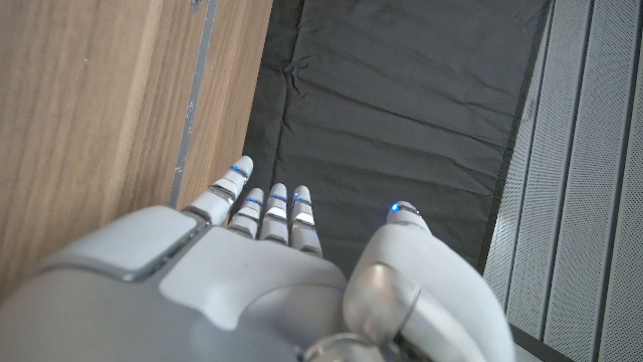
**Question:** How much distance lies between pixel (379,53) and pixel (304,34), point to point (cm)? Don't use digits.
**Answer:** Twenty-two centimetres

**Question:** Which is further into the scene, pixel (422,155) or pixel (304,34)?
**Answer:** Pixel (422,155)

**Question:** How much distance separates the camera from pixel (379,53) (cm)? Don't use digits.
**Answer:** Sixty-six centimetres

